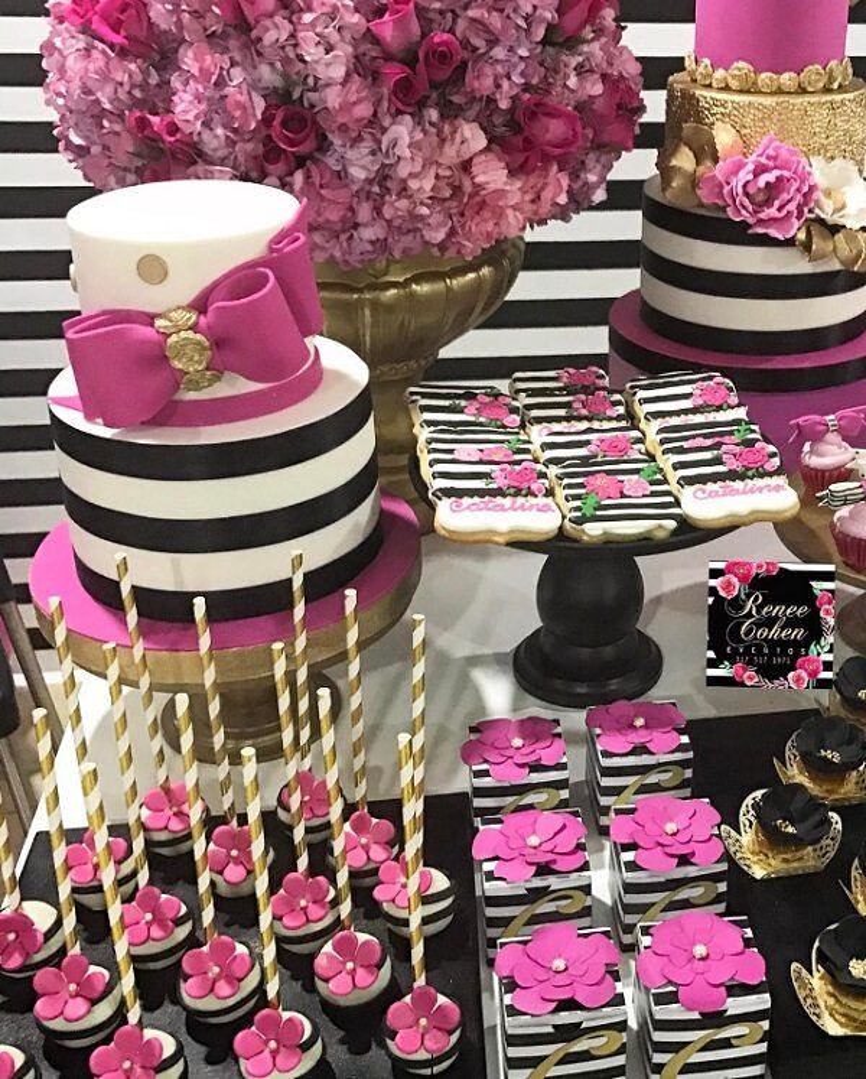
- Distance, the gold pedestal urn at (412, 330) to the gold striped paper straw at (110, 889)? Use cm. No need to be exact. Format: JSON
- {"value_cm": 46}
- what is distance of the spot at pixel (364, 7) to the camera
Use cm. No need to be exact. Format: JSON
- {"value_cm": 121}
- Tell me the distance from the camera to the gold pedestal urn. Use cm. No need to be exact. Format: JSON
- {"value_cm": 134}
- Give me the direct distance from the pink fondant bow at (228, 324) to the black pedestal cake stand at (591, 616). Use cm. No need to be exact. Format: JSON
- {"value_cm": 34}
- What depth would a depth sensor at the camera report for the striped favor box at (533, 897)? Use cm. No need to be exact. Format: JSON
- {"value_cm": 113}
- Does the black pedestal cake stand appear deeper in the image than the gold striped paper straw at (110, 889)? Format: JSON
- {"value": true}
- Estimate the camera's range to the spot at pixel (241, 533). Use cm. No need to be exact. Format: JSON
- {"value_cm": 116}
